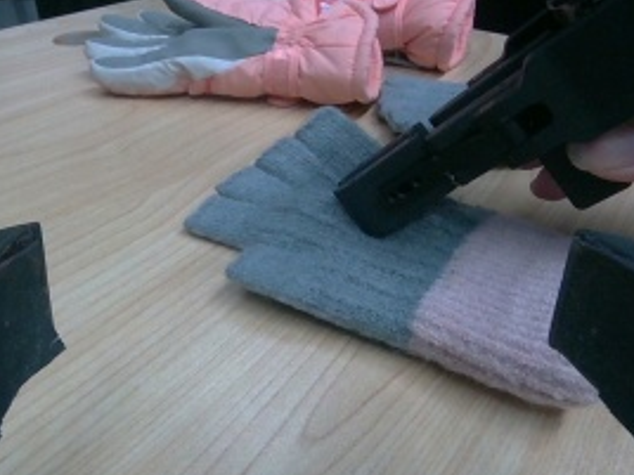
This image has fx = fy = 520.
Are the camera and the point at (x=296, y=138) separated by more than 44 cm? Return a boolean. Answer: False
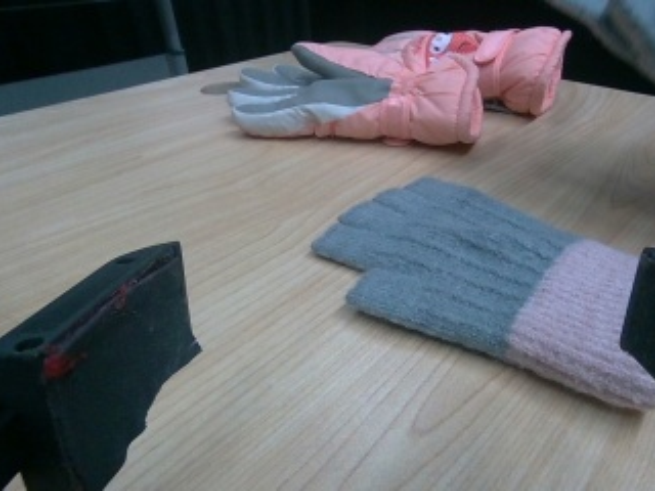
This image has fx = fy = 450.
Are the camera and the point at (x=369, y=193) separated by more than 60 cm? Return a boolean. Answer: False
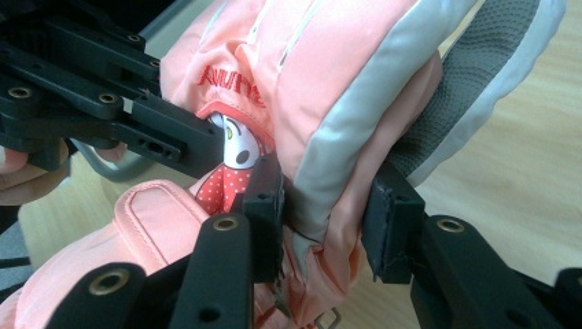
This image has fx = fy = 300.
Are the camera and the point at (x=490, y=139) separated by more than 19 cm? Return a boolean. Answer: True
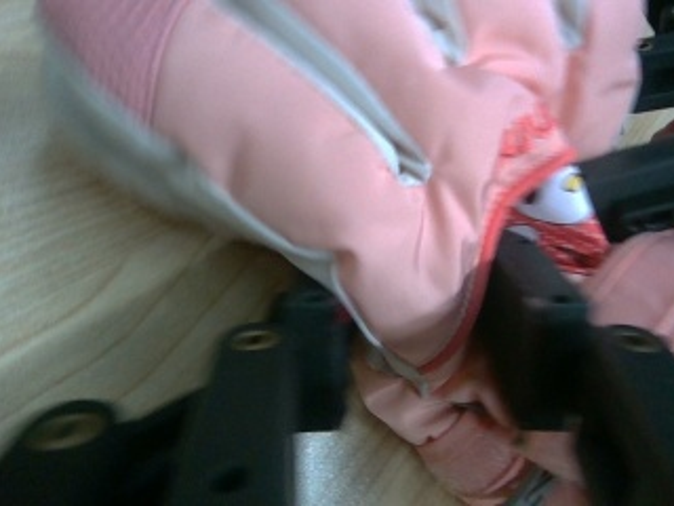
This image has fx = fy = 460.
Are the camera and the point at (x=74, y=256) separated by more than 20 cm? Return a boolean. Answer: False
